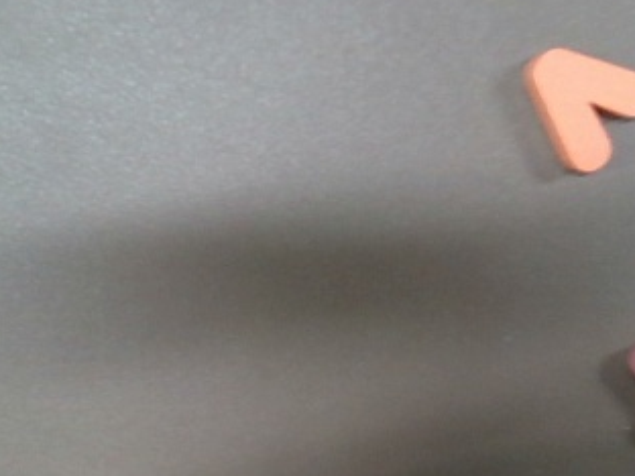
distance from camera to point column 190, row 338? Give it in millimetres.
165mm
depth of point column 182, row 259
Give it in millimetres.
164mm
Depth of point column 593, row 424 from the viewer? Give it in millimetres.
173mm
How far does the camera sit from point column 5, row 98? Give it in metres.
0.159m
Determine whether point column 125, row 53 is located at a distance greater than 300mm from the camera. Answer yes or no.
no
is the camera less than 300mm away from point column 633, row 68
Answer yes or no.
yes
